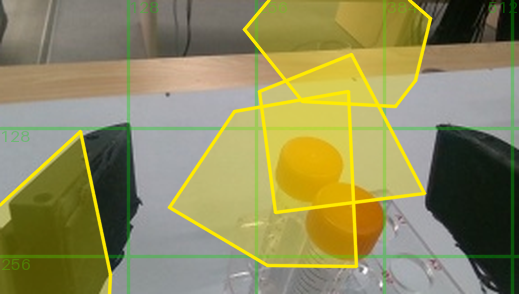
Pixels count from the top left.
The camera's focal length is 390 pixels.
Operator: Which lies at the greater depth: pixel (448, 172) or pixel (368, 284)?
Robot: pixel (368, 284)
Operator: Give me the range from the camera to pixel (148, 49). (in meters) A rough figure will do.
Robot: 1.65m
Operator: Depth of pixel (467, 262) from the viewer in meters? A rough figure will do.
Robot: 0.26m
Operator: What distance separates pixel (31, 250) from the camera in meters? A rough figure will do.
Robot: 0.06m
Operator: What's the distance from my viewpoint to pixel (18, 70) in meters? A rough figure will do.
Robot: 0.38m
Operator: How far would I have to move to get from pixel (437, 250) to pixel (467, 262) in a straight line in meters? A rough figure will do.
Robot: 0.02m
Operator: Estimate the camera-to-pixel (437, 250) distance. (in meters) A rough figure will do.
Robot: 0.26m
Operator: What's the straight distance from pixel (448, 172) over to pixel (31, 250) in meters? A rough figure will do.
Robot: 0.10m
